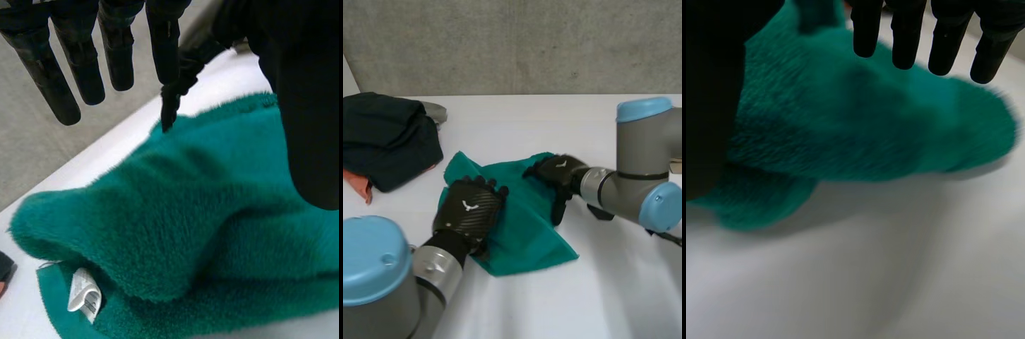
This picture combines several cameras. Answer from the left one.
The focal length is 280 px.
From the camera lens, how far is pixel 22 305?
274 millimetres

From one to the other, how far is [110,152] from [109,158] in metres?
0.044

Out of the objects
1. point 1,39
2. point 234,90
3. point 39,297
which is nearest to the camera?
point 39,297

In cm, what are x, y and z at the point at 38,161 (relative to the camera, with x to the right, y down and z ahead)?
(-32.5, -2.0, 68.3)

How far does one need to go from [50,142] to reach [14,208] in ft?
0.593

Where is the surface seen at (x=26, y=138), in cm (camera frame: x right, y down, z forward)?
(-34.3, -7.4, 66.4)

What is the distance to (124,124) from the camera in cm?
72.4

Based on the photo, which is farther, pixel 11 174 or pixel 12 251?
pixel 11 174

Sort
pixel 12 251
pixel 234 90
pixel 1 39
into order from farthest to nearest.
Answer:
pixel 1 39 → pixel 234 90 → pixel 12 251

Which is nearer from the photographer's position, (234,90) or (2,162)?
(234,90)

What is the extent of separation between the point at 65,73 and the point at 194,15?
17.88 inches

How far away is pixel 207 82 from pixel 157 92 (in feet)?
0.796

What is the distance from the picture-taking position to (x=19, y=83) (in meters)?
0.643

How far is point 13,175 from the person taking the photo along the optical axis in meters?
0.659

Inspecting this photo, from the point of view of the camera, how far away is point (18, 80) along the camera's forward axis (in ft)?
2.100

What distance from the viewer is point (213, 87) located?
0.569 meters

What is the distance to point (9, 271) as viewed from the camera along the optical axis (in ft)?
1.145

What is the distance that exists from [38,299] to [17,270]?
94 millimetres

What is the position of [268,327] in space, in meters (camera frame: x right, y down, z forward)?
(0.052, 0.084, 0.146)

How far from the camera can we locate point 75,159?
69.0 centimetres

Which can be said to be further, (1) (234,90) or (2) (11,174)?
(2) (11,174)

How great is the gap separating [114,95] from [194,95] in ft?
0.898

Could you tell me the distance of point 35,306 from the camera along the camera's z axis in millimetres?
261
